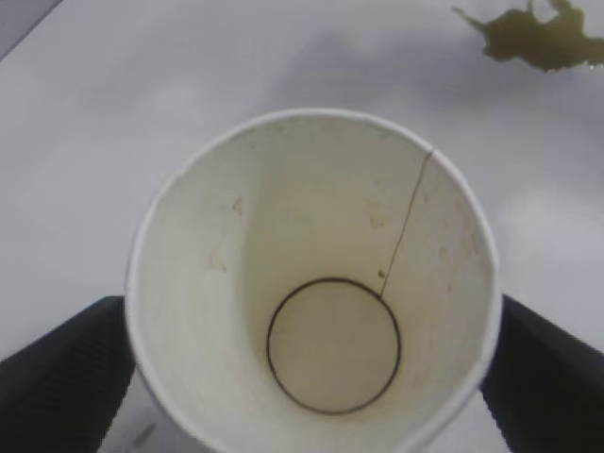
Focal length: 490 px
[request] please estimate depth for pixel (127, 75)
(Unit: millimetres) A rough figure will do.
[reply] 281
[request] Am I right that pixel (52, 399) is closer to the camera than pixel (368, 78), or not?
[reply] Yes
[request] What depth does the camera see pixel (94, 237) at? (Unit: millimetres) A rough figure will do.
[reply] 243
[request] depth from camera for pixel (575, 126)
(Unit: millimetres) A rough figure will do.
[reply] 240
